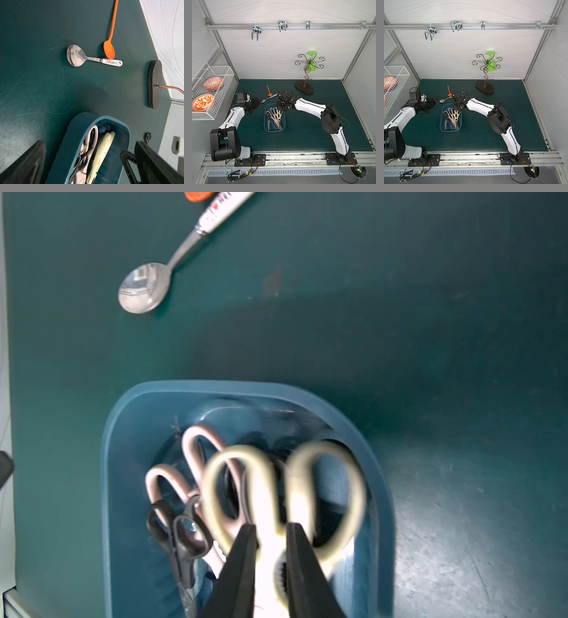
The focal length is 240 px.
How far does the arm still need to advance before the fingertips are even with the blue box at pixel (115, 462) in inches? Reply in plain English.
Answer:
Roughly 2.2 inches.
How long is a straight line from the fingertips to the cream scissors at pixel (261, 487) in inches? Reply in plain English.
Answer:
My estimate: 1.5 inches.
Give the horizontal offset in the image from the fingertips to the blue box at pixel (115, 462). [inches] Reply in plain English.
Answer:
About 3.5 inches left, I think.
